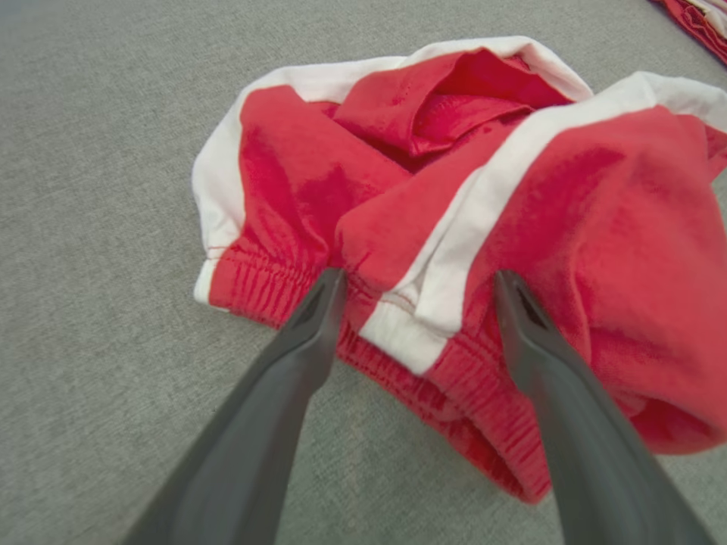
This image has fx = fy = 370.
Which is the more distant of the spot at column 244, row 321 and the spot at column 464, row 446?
The spot at column 244, row 321 sits farther back.

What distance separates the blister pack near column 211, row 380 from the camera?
The camera can't see the blister pack from here.

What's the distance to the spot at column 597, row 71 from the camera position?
Its depth is about 21.2 cm.

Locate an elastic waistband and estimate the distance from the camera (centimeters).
column 266, row 291, 12.3 cm

